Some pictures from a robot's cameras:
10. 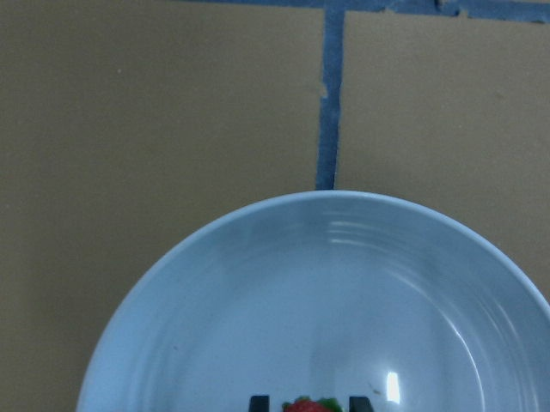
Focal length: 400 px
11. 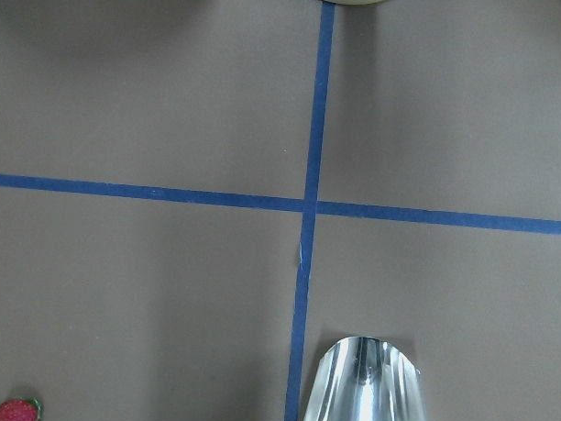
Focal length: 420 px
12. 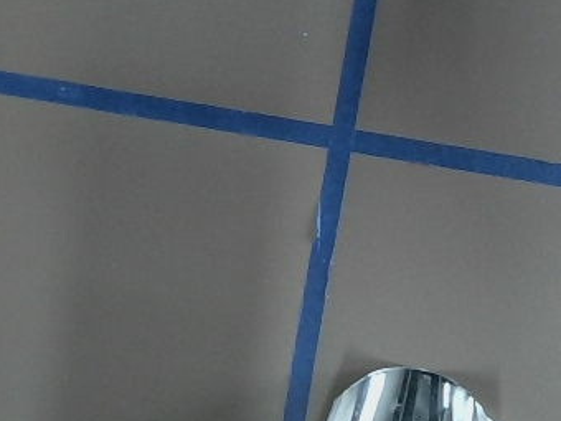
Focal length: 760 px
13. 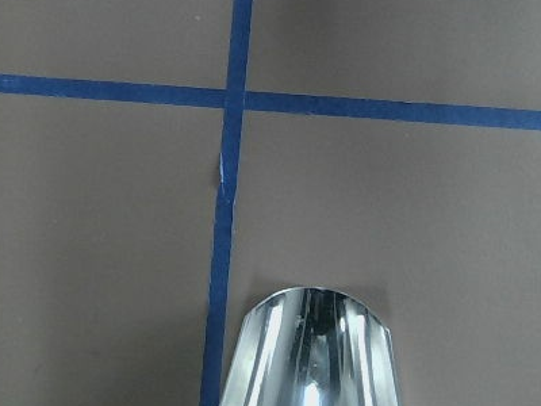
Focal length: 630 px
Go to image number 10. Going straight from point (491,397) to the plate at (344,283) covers 80 mm.
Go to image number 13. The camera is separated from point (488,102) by 319 mm.
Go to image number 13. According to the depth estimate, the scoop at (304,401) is 305 mm from the camera.
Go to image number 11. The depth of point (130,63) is 338 mm.
